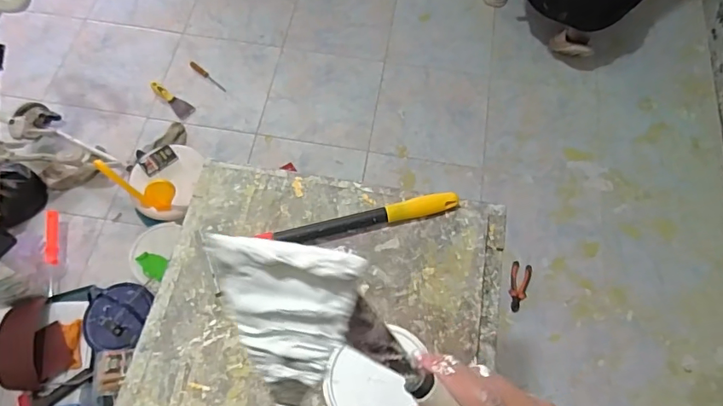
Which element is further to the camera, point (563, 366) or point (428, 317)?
point (563, 366)

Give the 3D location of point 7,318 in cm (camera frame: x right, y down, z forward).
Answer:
(-100.0, 32.6, 134.3)

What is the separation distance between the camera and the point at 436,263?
0.643m

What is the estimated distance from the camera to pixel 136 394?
0.573m

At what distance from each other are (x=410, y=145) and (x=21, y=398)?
4.592 feet

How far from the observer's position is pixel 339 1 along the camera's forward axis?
2.166 meters

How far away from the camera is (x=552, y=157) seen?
1724 millimetres

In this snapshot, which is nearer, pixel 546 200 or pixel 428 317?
pixel 428 317

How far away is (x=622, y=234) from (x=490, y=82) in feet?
2.445

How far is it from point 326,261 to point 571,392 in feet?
4.706

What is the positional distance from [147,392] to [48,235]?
1175 mm

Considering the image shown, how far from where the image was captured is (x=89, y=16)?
6.846 ft

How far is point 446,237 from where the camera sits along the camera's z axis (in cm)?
65.7

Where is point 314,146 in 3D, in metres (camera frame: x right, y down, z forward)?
(-0.174, -0.208, 1.747)

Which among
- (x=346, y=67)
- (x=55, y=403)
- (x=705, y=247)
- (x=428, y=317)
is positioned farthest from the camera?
(x=346, y=67)

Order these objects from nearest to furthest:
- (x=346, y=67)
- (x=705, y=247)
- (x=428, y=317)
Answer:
(x=428, y=317) < (x=705, y=247) < (x=346, y=67)

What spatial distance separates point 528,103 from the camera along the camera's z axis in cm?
181.2

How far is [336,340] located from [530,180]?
1.598 metres

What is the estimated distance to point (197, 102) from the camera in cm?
183.8

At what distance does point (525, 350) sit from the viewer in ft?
4.653

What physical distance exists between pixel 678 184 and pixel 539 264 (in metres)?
0.604

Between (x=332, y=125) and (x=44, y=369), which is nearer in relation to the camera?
(x=44, y=369)

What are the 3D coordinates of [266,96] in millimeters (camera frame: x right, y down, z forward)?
(-370, -413, 1851)
